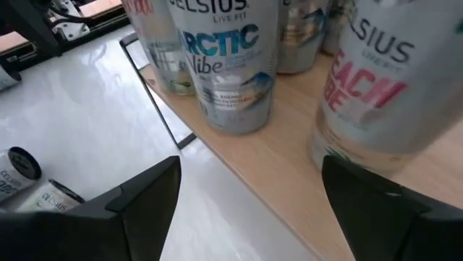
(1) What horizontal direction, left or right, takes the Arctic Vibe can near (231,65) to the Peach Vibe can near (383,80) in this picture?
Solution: right
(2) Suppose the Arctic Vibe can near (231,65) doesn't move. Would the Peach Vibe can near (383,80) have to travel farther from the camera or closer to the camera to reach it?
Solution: farther
